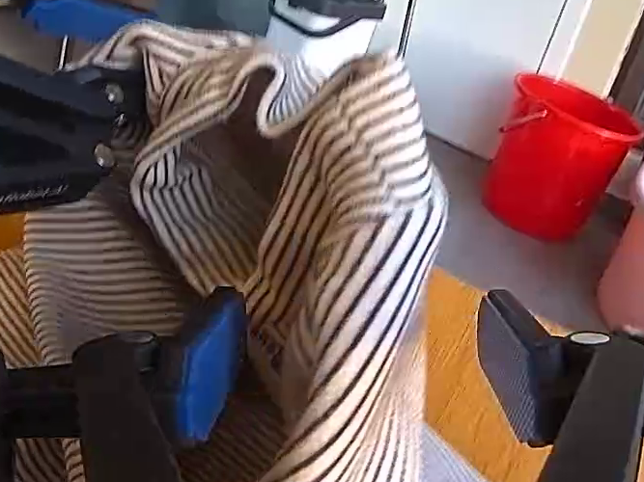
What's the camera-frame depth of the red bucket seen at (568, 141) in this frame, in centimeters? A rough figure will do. That's 160 centimeters.
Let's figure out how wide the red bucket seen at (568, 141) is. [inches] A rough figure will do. It's about 11 inches across.
